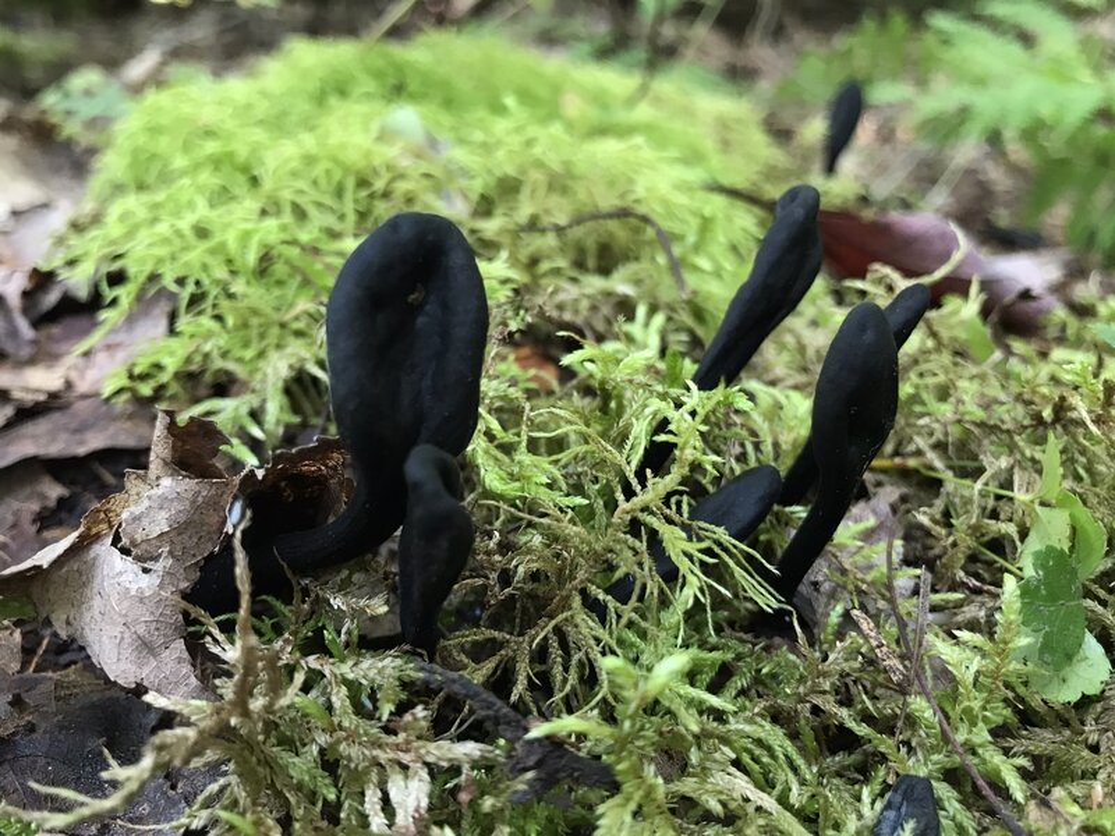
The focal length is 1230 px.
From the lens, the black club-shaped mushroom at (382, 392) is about 166 millimeters away.
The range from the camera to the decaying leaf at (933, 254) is 277 millimeters.
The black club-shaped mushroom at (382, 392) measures 21 millimeters across.
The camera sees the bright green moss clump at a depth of 270 millimeters.
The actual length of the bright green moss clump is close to 160 millimeters.
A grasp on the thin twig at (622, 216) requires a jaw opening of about 2 millimeters.
